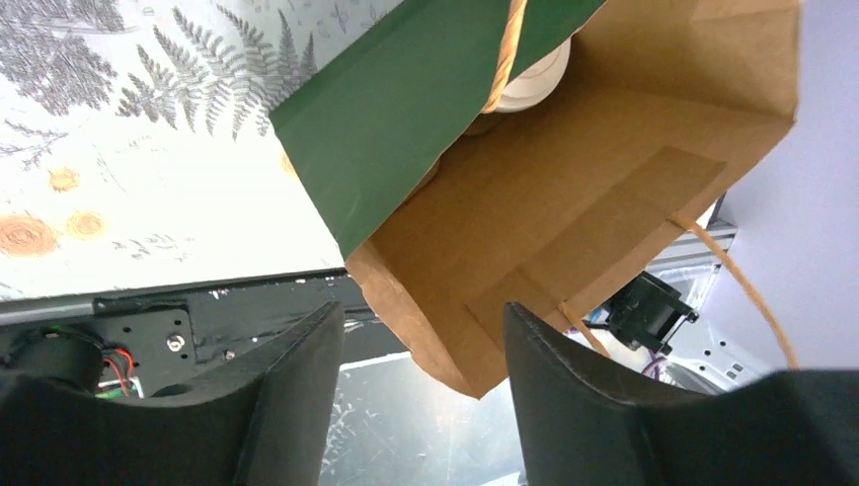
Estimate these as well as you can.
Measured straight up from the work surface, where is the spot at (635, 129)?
8 in
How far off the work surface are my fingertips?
11 in
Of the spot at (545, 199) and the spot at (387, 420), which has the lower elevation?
The spot at (387, 420)
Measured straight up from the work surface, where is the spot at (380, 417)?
0 in
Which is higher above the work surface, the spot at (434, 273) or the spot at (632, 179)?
The spot at (632, 179)
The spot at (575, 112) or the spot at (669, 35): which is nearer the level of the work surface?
The spot at (575, 112)
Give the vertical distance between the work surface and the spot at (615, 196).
9 in
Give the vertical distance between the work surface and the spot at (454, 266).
7 in
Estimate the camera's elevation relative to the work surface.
16 in
